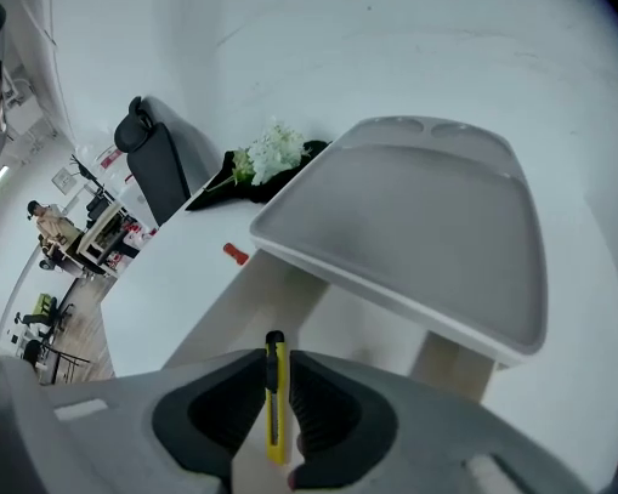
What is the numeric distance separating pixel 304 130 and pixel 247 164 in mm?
161

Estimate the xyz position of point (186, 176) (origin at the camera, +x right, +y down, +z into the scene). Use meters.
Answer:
(-0.556, -0.340, 0.714)

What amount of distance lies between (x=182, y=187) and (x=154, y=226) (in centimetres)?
86.8

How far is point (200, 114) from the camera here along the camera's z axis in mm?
443

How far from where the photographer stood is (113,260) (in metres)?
1.22

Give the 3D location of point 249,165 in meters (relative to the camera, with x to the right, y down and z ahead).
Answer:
(-0.108, -0.155, 0.320)

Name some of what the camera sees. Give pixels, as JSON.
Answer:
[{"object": "thin yellow cutter", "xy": [275, 416]}, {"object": "open box", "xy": [253, 300]}]

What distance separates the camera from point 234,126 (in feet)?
1.45

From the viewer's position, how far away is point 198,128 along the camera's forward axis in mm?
491

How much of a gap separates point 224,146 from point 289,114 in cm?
27.4

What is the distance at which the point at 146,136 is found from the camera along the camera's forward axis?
1.659ft

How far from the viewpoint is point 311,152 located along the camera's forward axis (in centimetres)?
34.4

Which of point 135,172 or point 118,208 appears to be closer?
point 135,172

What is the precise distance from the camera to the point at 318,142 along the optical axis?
35.6 cm

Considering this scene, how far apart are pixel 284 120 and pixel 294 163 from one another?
0.506 ft

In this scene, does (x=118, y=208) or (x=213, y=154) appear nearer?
(x=213, y=154)

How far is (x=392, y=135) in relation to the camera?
0.644ft
